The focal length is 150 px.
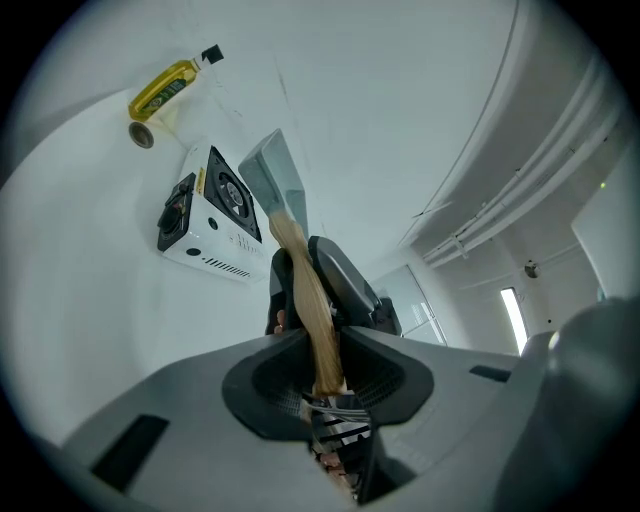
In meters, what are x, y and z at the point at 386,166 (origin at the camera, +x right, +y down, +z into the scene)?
(0.323, -0.444, 0.663)

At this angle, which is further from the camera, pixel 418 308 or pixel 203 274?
pixel 418 308

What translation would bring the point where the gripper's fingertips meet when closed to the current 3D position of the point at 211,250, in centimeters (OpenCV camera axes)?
(-18.9, -6.0, 10.6)

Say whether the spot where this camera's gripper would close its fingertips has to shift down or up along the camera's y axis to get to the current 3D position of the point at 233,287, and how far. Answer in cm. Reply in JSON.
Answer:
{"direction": "down", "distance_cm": 2.7}

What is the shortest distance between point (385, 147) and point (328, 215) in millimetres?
459

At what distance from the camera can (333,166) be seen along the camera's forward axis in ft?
1.845

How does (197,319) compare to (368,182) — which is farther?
(368,182)

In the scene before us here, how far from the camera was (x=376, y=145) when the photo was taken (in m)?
0.529

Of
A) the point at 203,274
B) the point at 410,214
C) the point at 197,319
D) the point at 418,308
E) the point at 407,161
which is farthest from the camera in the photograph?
the point at 418,308

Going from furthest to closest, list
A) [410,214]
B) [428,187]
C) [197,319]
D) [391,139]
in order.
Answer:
[410,214] > [428,187] > [391,139] > [197,319]

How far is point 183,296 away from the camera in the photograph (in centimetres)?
18.9

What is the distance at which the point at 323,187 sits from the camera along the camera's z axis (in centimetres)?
64.9

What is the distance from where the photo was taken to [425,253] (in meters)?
2.557

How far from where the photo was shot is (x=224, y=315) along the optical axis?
26.5 centimetres

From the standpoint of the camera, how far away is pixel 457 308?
2.153 m

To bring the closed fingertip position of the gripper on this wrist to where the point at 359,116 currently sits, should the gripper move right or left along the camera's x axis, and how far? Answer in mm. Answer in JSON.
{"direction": "right", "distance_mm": 119}

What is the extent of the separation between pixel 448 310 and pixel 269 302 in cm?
312.0

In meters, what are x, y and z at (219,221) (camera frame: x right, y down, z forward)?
(-0.187, -0.061, 0.242)

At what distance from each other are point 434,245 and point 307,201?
9.701 ft

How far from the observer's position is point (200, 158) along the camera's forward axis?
0.239 meters

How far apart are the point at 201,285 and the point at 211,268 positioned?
38 mm

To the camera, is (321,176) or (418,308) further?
(418,308)

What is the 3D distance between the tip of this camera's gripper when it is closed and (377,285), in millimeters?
2675

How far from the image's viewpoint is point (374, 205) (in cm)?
95.4

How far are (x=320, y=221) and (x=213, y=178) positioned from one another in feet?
2.149

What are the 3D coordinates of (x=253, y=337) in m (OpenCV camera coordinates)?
(-0.164, 0.199, 0.318)

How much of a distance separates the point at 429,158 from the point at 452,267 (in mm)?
2659
